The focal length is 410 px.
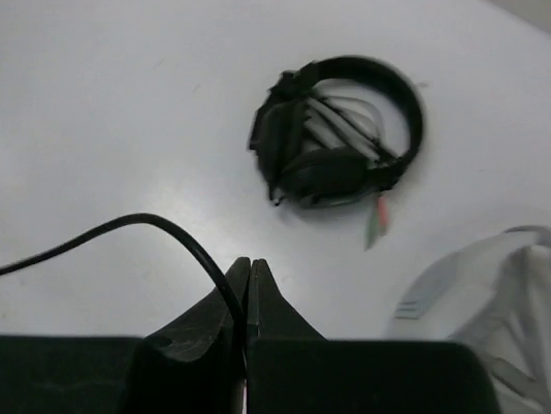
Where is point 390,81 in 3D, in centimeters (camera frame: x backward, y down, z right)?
(-47.8, -14.7, 13.4)

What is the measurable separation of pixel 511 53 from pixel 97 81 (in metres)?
0.518

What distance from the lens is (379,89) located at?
1.595 ft

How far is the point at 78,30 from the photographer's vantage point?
554mm

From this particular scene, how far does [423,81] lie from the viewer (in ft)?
1.609

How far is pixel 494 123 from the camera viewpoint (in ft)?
1.529

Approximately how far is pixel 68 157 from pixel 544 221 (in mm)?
544

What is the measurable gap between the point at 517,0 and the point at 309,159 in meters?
0.316

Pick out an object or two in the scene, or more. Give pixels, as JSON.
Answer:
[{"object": "cable", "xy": [125, 223]}]

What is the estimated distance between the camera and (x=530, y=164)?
0.447 metres

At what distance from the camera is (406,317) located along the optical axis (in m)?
0.334

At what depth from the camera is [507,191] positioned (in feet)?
1.440

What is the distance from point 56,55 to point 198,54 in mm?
198

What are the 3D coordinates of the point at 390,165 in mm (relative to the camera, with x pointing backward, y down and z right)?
(-416, -42, 117)

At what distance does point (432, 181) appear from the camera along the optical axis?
0.448 m

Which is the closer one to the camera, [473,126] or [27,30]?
[473,126]

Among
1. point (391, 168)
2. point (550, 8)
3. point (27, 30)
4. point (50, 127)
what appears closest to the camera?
point (391, 168)

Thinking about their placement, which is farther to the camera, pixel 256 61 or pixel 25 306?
pixel 256 61
